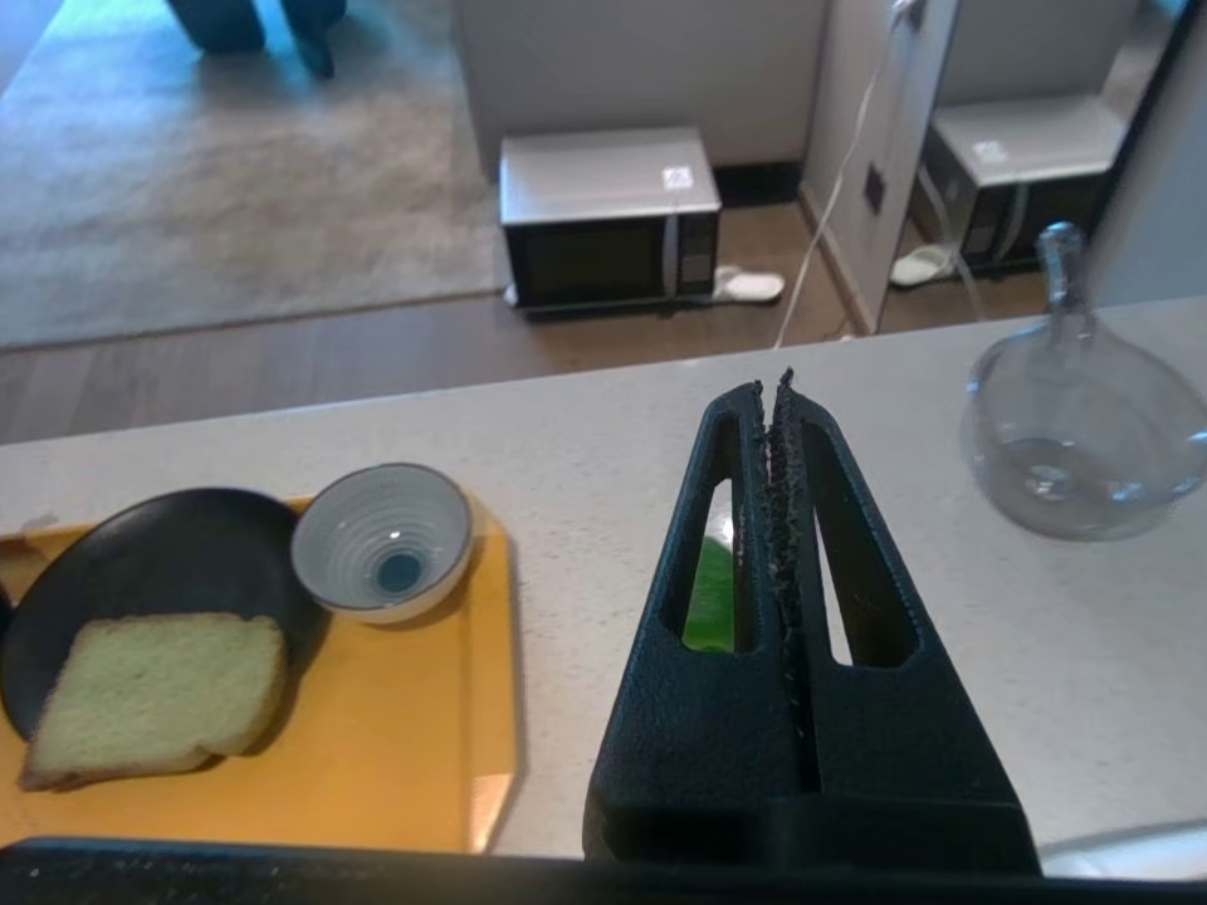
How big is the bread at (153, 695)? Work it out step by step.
Real size ≈ 13.9 cm
Edges: (44, 709), (284, 680)
Apparent size = √((284 − 44)² + (709 − 680)²) = 242 px
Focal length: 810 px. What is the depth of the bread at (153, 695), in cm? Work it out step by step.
Distance = focal length × real size ÷ apparent size = 810 × 13.9 ÷ 242 = 46.5 cm
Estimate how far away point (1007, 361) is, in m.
0.630
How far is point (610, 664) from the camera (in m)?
0.546
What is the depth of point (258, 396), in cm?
169.1
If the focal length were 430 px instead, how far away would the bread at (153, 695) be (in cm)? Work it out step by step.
Distance = focal length × real size ÷ apparent size = 430 × 13.9 ÷ 242 = 24.7 cm
